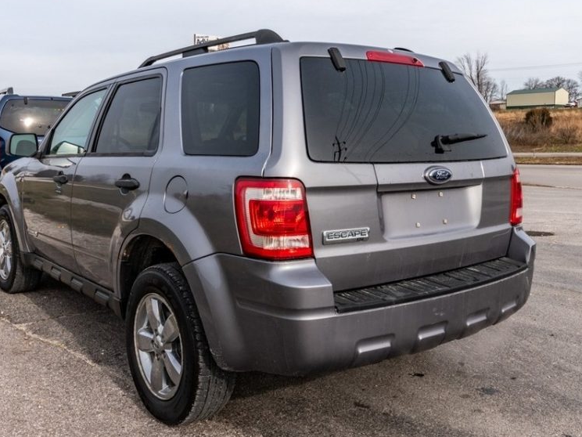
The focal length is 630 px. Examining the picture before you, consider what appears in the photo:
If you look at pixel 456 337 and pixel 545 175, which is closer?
pixel 456 337

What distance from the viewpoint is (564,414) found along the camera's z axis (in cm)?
340

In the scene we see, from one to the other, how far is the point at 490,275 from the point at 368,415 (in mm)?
1009

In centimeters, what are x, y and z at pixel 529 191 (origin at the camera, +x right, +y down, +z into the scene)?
(560, -63, 1486)

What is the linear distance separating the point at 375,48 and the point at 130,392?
2.40 metres

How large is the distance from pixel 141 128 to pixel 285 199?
1.47 meters

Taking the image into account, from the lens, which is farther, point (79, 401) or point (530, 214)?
point (530, 214)

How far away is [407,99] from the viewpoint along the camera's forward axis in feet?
10.7

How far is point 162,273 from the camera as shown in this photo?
10.5 feet

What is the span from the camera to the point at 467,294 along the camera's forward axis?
3.17 meters

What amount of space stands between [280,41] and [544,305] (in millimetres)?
3603

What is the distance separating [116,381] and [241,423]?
986 millimetres

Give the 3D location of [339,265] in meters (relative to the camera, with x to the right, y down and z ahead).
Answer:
(0.22, 0.21, 2.85)

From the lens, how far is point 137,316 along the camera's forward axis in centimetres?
352

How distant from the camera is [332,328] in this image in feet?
8.89

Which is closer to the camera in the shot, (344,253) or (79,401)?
(344,253)

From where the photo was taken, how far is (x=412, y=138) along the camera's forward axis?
125 inches

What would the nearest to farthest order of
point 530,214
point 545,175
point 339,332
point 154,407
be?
point 339,332
point 154,407
point 530,214
point 545,175

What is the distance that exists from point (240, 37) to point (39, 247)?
2782mm

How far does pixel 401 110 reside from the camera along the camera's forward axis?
3.20m

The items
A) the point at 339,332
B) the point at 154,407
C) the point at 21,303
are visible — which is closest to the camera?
the point at 339,332

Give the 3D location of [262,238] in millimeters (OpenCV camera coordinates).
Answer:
(-126, 88, 2744)

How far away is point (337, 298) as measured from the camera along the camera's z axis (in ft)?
9.27
